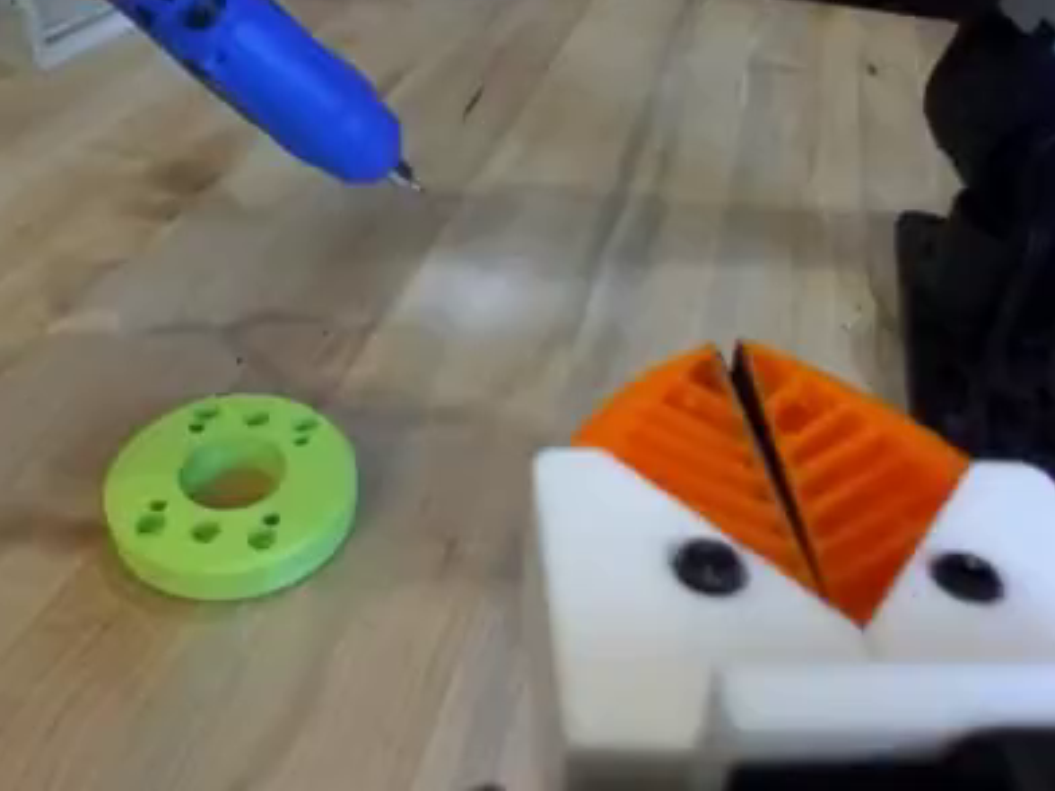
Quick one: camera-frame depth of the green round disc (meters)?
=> Roughly 0.375m from the viewpoint.
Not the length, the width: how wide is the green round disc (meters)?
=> I'd estimate 0.087m.
